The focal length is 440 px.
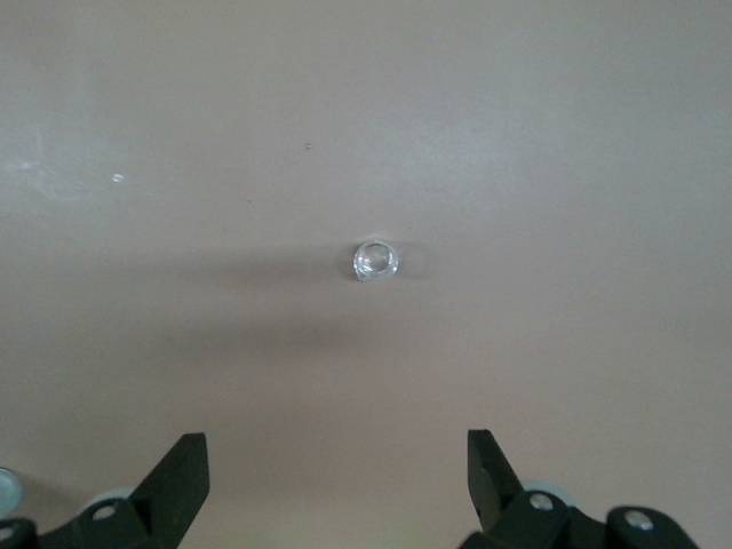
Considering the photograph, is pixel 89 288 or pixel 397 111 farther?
pixel 89 288

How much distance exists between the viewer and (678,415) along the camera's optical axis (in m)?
0.609

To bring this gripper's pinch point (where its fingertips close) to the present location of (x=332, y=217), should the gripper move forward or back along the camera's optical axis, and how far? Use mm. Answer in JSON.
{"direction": "forward", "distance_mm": 407}

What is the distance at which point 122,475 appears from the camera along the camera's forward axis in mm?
640

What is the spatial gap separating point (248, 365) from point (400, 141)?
0.360 m

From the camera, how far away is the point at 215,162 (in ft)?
1.843

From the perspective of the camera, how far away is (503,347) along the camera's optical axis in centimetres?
59.7

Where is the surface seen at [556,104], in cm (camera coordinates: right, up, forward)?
(23.2, 21.2, 54.2)

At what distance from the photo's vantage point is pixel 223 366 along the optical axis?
60.8 centimetres

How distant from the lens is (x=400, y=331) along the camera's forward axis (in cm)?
59.5

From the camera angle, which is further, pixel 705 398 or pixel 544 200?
pixel 705 398

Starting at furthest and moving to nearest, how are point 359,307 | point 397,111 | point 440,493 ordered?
point 440,493 → point 359,307 → point 397,111

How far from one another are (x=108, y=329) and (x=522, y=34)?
2.158 ft

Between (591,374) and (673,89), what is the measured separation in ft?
1.229

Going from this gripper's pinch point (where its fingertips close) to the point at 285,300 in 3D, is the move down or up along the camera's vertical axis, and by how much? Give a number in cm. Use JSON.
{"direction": "up", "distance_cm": 2.8}

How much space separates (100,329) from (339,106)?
440 millimetres

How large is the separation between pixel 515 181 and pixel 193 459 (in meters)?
0.514

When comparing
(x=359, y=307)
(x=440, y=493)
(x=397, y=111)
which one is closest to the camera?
(x=397, y=111)

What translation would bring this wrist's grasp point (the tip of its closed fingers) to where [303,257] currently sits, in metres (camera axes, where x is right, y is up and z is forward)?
(-0.074, 0.084, 0.417)

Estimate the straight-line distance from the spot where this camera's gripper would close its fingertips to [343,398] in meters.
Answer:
0.463

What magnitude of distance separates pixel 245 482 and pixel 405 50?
0.623 meters

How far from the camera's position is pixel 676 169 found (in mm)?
553

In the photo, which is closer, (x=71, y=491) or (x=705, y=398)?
(x=705, y=398)

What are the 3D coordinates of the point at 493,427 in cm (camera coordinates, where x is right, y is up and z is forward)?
(17.5, -21.1, 61.7)

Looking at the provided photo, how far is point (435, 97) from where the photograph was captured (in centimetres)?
54.4

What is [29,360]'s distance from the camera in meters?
0.613

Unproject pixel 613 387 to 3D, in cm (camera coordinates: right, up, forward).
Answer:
(33.6, -15.2, 60.4)
